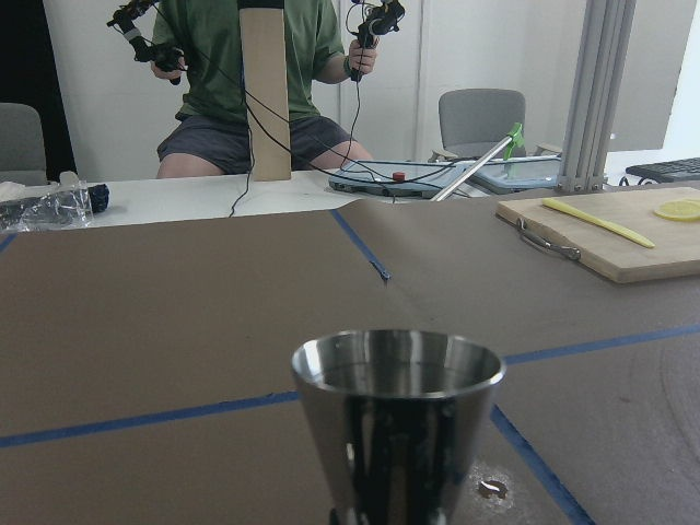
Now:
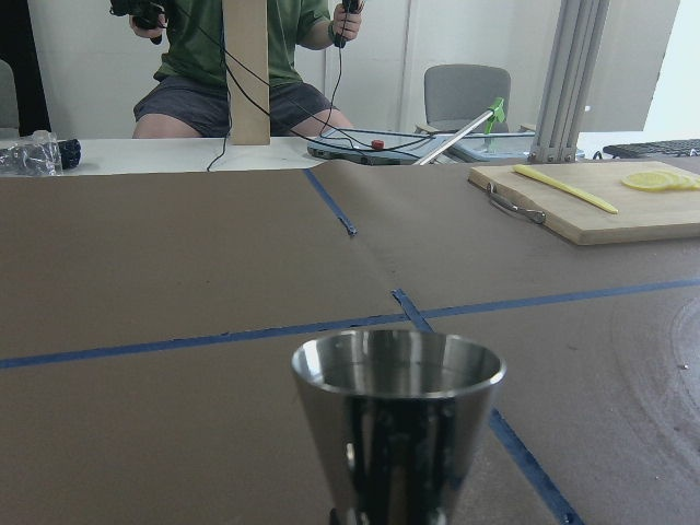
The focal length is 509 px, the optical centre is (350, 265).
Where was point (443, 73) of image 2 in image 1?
[457, 99]
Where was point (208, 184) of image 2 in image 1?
[237, 231]
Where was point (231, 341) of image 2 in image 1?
[276, 403]
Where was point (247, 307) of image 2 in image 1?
[289, 365]
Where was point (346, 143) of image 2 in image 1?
[367, 176]
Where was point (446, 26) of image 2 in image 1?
[458, 52]
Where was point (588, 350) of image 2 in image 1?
[642, 402]
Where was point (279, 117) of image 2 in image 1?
[297, 151]
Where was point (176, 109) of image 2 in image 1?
[198, 148]
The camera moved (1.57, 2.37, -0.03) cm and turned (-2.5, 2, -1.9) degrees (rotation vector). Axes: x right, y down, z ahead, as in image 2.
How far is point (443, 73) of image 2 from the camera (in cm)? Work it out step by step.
In image 1: (457, 99)
Lens distortion: small
Without the rotation = (457, 99) rotated by (2.5, -2, 1.9) degrees = (446, 79)
Parallax in y = 79 − 73 = 6 px, too small to triangulate
Depth by eye ≈ 230.4 cm
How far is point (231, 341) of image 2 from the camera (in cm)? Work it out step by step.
In image 1: (276, 403)
Lens distortion: small
Without the rotation = (276, 403) rotated by (2.5, -2, 1.9) degrees = (254, 377)
Parallax in y = 377 − 341 = 36 px
Pixels from centre = 377 − 265 = 112 px
Depth = (focal length × move down − pixels from centre × move ahead) ÷ parallax = (509 × 2.37 − 112 × (-0.03)) ÷ 36 = (1206.33 − (-3.36)) ÷ 36 = 1209.69 ÷ 36 = 33.6 cm
